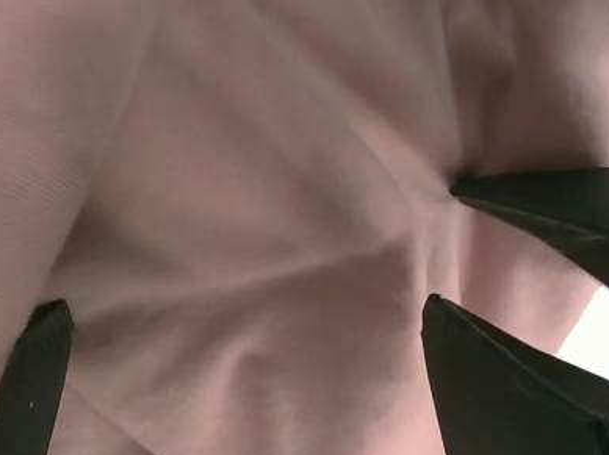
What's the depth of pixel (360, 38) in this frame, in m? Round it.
0.16 m
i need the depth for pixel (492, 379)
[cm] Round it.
11 cm
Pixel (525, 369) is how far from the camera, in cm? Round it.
10 cm
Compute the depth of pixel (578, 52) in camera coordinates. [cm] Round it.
18 cm
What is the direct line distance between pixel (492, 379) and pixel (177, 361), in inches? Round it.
3 in
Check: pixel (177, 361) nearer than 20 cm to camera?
yes
